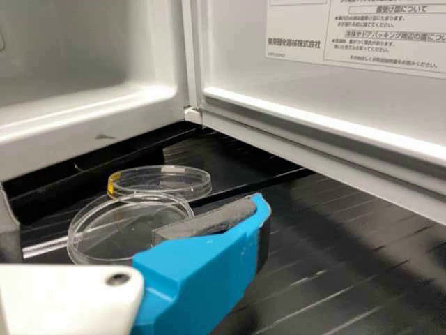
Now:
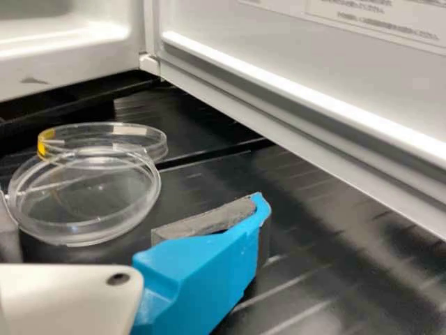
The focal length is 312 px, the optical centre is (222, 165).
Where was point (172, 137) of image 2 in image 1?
[217, 176]
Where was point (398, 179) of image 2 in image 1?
[425, 190]
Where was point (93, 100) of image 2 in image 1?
[148, 150]
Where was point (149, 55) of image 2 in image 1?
[192, 108]
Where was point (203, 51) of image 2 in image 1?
[239, 99]
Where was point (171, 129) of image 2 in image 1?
[216, 169]
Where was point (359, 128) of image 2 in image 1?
[382, 148]
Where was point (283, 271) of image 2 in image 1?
[329, 284]
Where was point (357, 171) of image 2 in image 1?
[388, 187]
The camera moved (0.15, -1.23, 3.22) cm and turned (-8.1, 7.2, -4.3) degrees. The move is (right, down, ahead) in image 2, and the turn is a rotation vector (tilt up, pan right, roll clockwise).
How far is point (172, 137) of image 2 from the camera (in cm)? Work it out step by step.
In image 1: (217, 176)
Lens distortion: small
Without the rotation = (217, 176) rotated by (8.1, -7.2, 4.3) degrees = (178, 130)
Shift in y = 130 - 137 = -7 px, too small to triangulate
Estimated depth ~ 31.1 cm
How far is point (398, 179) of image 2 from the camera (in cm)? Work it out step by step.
In image 1: (425, 190)
Lens distortion: small
Without the rotation = (425, 190) rotated by (8.1, -7.2, 4.3) degrees = (372, 158)
Shift in x = 372 - 398 = -26 px
Pixels from centre = 372 - 222 = 150 px
Depth = (focal length * move right - pixels from centre * move ahead) / shift = (312 * 0.15 - 150 * 3.22) / (-26) = (46.8 - 483) / (-26) = -436.2 / (-26) = 16.8 cm
